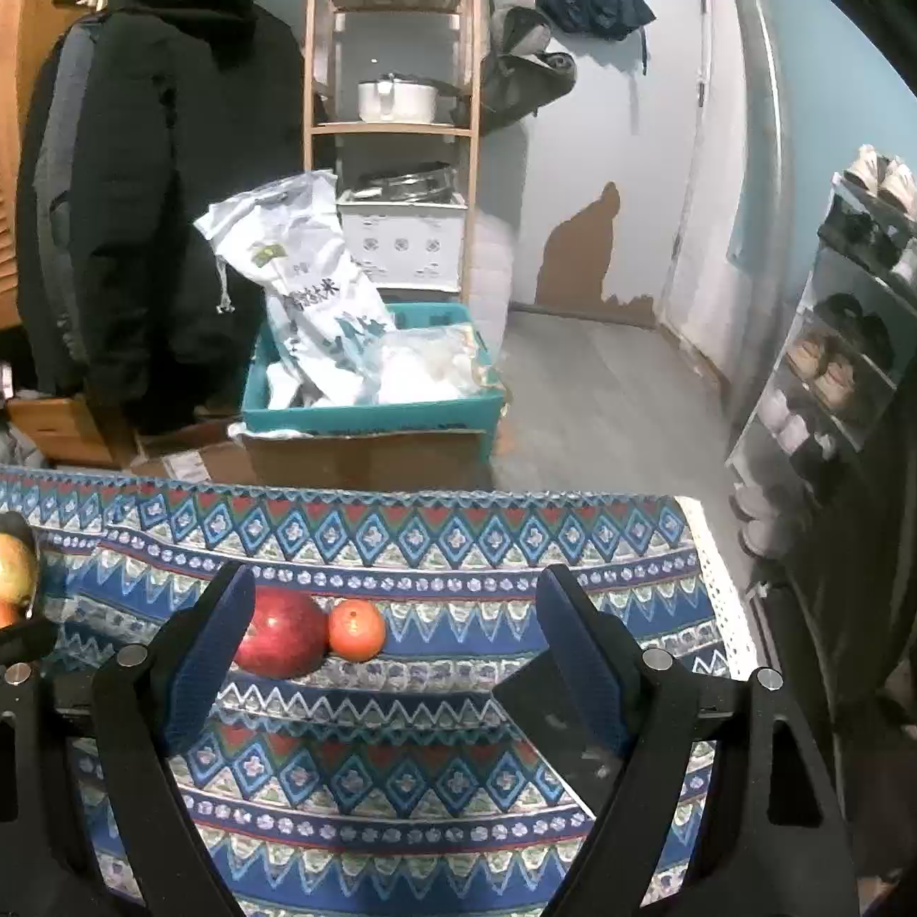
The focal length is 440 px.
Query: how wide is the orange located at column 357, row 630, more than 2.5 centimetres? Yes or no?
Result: Yes.
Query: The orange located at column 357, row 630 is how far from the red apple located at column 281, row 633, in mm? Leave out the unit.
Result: 55
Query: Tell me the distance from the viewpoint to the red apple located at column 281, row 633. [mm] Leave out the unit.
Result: 261
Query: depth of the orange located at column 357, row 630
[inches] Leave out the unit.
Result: 11.3
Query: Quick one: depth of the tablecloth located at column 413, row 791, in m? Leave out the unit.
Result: 0.232
